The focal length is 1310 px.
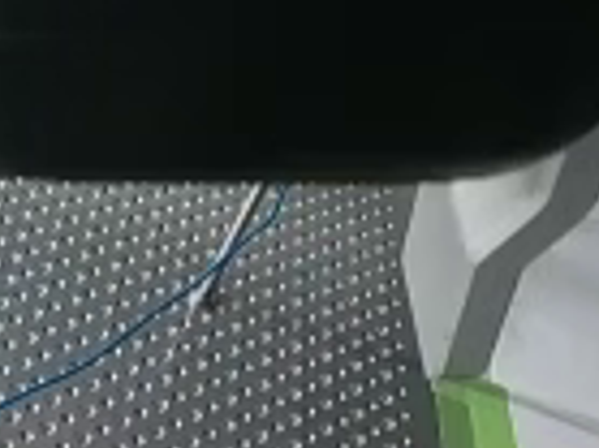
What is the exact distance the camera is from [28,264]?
75.7 centimetres

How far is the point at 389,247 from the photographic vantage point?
91.8 cm

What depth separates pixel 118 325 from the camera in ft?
2.470

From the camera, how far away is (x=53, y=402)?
689 millimetres

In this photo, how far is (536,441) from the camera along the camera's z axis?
831mm

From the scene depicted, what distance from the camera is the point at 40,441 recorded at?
2.183 ft

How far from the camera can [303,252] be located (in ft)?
2.871

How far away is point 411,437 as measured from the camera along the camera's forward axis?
0.785 meters

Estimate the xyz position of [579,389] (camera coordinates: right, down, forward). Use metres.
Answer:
(0.181, 0.109, 0.892)

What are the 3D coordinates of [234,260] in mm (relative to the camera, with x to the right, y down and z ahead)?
(-41, 23, 839)

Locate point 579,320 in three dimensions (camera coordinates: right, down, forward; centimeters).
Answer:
(19.3, 6.8, 95.4)

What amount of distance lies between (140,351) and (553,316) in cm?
33.2

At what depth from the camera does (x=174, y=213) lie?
2.791 feet
